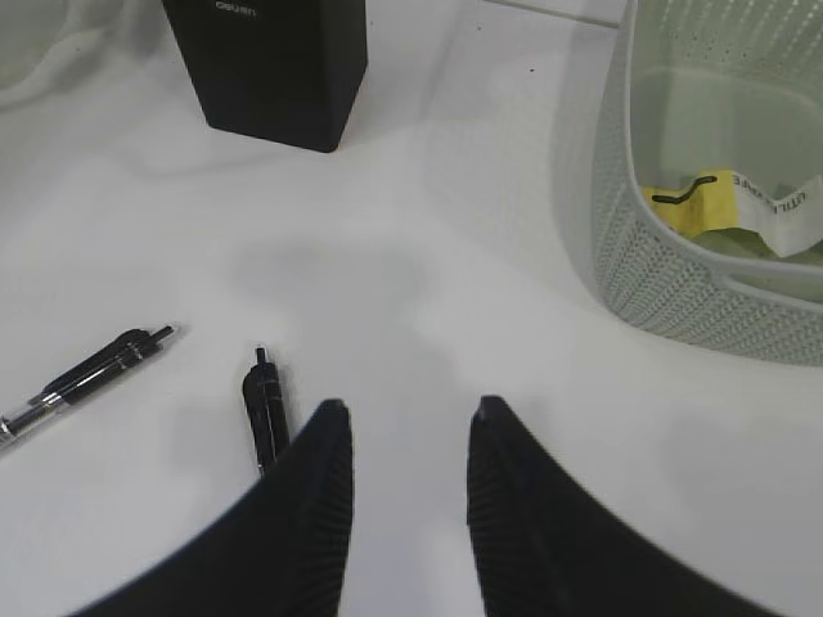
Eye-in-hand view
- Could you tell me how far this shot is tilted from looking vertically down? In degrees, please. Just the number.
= 25
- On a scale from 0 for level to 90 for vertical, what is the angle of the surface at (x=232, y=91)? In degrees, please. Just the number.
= 89
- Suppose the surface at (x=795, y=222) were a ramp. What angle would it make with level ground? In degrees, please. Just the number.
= 60
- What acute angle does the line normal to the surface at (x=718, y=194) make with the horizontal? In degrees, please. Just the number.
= 64
